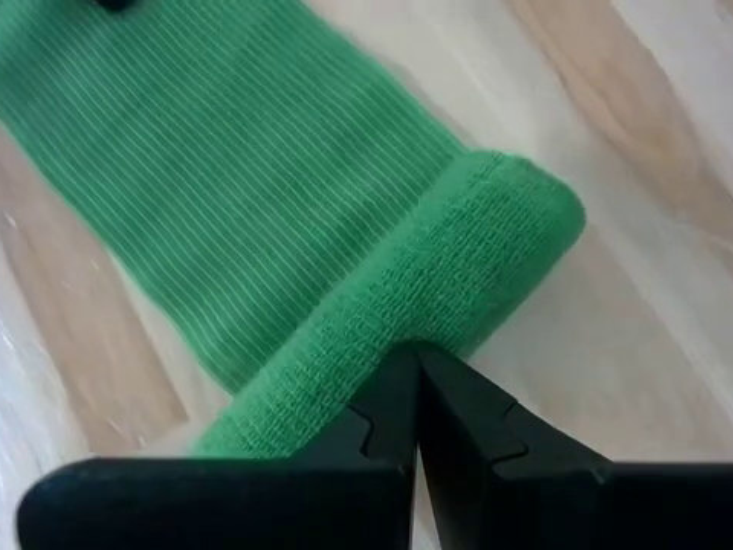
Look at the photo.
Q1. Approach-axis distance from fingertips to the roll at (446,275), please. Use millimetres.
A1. 9

